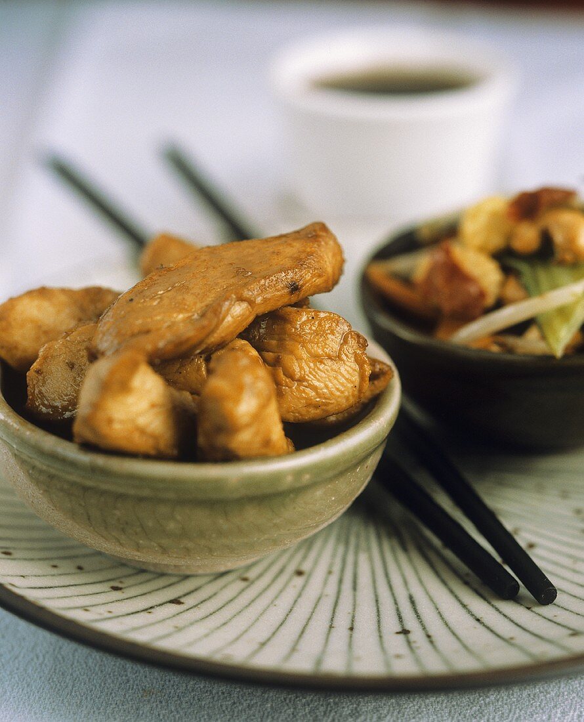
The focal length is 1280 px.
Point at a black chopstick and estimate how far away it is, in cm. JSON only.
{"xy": [411, 432], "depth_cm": 34.2}
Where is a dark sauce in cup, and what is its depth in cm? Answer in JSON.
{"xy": [397, 80], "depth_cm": 55.0}
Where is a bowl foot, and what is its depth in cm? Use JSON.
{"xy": [187, 565], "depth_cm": 29.3}
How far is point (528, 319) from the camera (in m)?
0.34
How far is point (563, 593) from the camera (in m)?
0.29
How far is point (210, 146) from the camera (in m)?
0.64
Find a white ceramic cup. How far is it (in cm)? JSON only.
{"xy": [390, 127], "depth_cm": 48.1}
